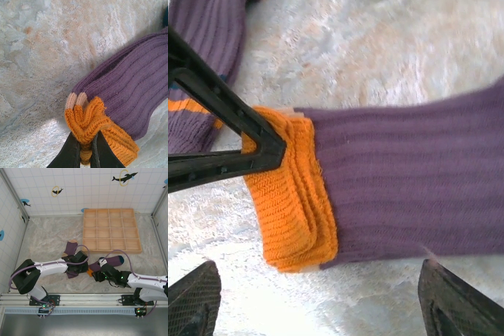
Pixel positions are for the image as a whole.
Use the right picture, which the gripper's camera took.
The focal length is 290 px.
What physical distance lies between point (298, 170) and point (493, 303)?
0.098m

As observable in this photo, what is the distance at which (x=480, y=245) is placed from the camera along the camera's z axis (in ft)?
0.437

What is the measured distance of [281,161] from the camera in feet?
0.476

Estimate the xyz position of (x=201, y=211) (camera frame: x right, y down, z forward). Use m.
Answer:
(-0.090, 0.029, 0.186)

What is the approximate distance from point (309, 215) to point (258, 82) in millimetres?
120

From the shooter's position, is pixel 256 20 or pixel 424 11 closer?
pixel 424 11

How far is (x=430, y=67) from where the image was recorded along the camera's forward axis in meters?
0.170

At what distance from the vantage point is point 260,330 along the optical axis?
0.152 meters

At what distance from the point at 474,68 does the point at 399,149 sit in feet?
0.209

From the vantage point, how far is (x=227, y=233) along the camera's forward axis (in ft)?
0.577

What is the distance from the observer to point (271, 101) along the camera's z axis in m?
0.197

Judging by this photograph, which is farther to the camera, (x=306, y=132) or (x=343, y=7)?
(x=343, y=7)

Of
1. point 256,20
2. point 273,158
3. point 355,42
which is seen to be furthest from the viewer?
point 256,20

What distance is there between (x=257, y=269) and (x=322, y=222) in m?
0.060

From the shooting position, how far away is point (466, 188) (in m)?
0.138

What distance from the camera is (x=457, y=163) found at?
14.2 cm

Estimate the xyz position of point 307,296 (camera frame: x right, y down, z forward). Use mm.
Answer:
(-15, 68, 151)
